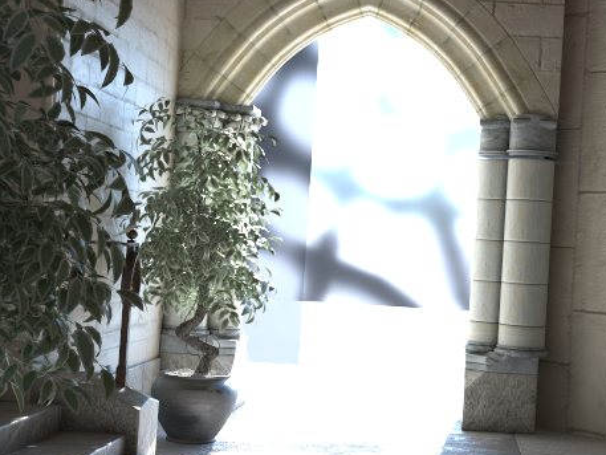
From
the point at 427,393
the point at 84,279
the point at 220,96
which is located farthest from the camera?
the point at 427,393

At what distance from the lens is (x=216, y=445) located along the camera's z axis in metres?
5.62

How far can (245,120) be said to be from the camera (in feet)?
22.1

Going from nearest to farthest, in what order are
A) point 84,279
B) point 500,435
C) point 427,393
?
point 84,279 → point 500,435 → point 427,393

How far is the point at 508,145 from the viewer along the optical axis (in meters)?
6.58

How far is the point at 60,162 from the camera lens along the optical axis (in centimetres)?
235

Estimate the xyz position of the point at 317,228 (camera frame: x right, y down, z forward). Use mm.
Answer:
(109, 9, 8437)

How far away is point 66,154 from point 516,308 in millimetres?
4425

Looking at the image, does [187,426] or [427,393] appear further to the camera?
[427,393]

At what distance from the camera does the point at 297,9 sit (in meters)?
6.67

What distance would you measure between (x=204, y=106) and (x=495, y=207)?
1718mm

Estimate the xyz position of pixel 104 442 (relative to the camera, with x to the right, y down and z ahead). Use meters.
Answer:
(-0.71, 0.78, 4.38)

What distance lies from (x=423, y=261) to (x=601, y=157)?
7.15ft

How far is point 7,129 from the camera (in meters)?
2.18

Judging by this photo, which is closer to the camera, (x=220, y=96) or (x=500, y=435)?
(x=500, y=435)

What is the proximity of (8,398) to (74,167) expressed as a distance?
233 cm

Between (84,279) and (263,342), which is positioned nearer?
(84,279)

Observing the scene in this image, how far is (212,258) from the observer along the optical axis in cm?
538

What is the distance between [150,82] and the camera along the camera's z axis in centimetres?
606

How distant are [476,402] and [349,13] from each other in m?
2.32

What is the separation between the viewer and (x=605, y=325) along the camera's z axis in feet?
20.8

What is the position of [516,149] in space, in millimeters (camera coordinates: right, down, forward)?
(1185, -435, 6444)

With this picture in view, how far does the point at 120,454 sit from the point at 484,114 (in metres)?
3.13
